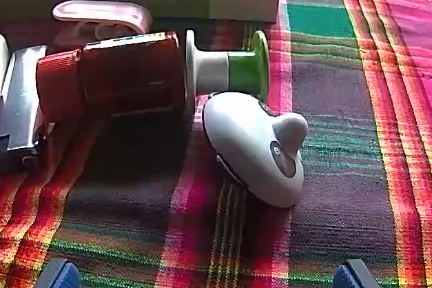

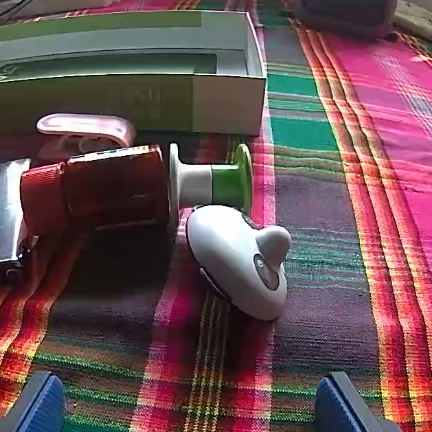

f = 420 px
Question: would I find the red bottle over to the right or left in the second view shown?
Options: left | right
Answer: left

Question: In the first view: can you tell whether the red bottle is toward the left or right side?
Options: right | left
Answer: left

